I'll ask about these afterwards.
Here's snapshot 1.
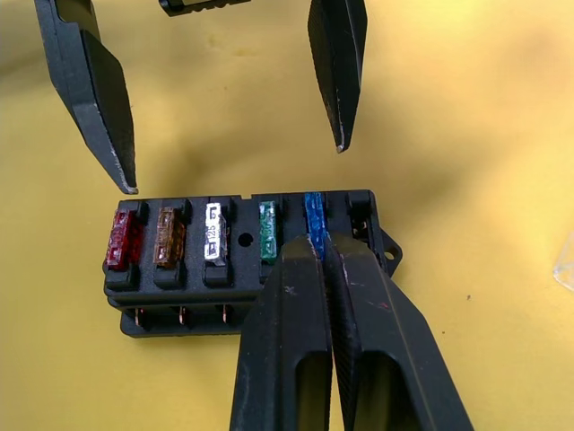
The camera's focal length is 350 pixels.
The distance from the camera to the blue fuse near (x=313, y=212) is 116 millimetres.
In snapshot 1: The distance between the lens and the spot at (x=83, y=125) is 108 millimetres.
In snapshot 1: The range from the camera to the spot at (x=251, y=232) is 117 millimetres.
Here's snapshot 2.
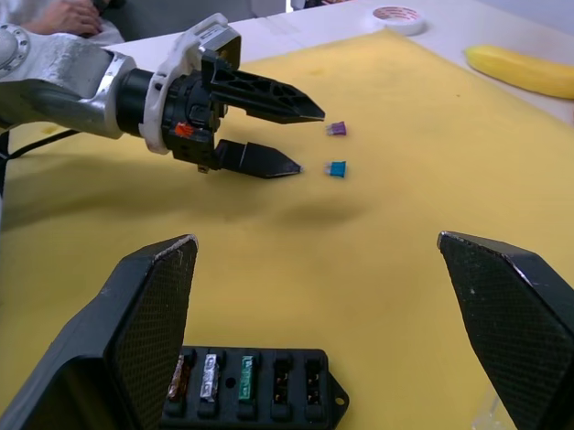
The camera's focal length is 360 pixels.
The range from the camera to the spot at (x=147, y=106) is 245 millimetres.
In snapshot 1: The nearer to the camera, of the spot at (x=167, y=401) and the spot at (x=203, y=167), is the spot at (x=167, y=401).
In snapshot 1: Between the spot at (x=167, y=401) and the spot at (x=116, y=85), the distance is 111 millimetres.
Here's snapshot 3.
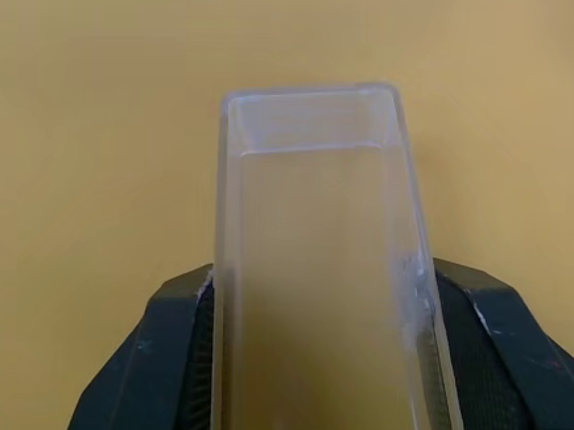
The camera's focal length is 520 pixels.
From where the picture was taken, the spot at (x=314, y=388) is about 89 millimetres away.
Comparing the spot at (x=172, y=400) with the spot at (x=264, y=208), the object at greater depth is the spot at (x=264, y=208).
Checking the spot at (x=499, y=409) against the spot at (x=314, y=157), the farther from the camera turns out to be the spot at (x=314, y=157).
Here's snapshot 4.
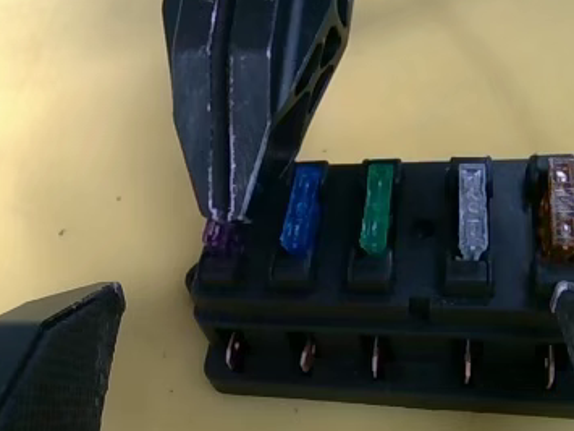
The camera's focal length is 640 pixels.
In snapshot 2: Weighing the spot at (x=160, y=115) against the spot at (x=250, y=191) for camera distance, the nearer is the spot at (x=160, y=115).
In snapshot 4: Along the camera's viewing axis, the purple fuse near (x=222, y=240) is 118 millimetres out.
